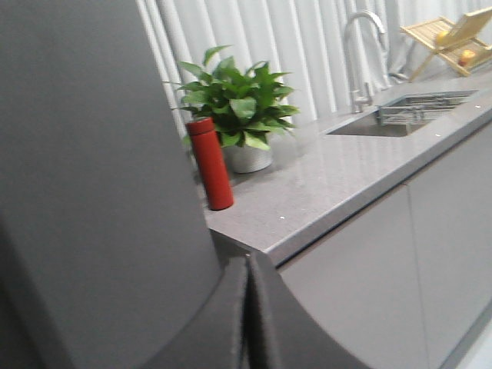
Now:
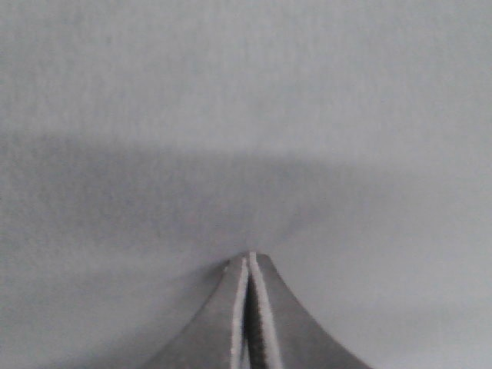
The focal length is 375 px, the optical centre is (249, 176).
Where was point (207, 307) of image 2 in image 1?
on the gripper
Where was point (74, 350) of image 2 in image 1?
out of view
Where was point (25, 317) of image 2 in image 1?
out of view
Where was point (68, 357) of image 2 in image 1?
out of view
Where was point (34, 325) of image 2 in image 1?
out of view
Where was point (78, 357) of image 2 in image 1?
out of view
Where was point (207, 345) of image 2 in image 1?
on the gripper
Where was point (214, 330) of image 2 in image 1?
on the gripper
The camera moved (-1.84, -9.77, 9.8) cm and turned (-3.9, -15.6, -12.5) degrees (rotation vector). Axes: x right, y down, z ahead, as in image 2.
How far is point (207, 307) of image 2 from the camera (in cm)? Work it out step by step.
Match in image 1: it moves with the camera, so can't triangulate
Depth ≈ 8.3 cm
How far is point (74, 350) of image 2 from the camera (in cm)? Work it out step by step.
Match in image 1: out of view, so can't triangulate
Depth ≈ 12.2 cm
